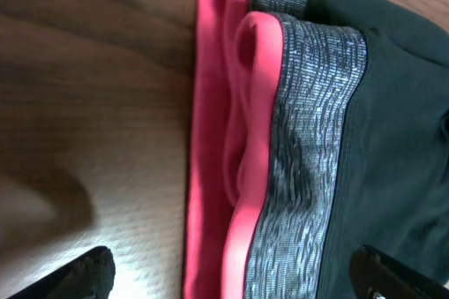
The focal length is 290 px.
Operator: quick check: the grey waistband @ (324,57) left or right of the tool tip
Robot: Right.
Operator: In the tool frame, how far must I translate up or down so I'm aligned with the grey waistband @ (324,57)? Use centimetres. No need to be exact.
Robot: 6 centimetres up.
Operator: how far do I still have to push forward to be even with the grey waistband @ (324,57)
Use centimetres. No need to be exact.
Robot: ~4 centimetres.
